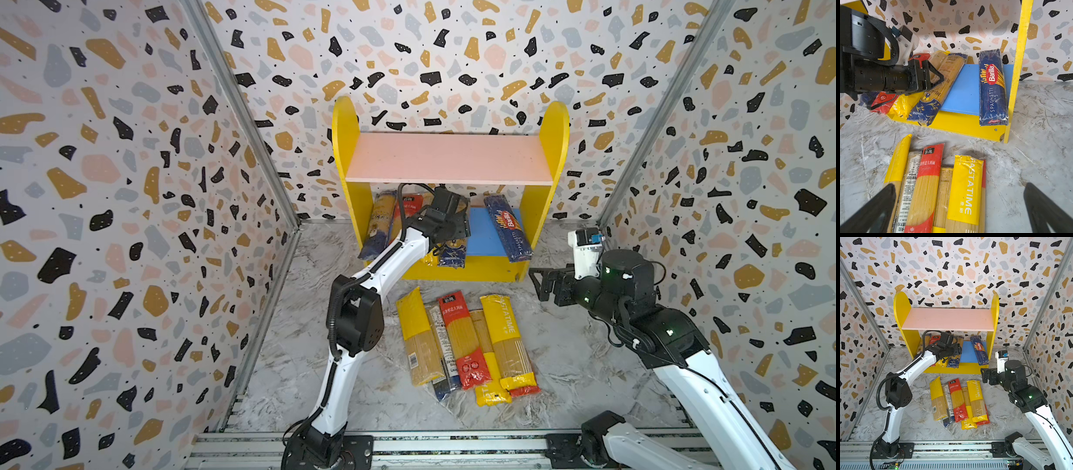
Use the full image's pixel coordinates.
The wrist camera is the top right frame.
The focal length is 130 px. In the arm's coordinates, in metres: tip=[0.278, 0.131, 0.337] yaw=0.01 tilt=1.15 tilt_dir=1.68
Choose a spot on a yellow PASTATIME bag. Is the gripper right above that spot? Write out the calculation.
Yellow PASTATIME bag: at (966, 187)
Going straight down, the gripper lands at: (984, 215)
Offset right in the image: about -0.038 m
Offset up in the image: about 0.054 m
Image right, in the arm's axes = (cos(yaw), sin(yaw)) = (cos(0.01), sin(0.01)) = (1.000, 0.010)
Image up, in the arm's axes = (-sin(yaw), cos(yaw)) = (-0.010, 1.000)
Move = offset right * image right + offset up * image up = -0.038 * (1.000, 0.010) + 0.054 * (-0.010, 1.000) = (-0.039, 0.054) m
New position = tip + move = (0.278, 0.131) + (-0.039, 0.054) = (0.239, 0.185) m
Distance to move = sqrt((-0.039)^2 + 0.054^2) = 0.067 m
Lined up (within 0.02 m)? 0.067 >= 0.02, so no
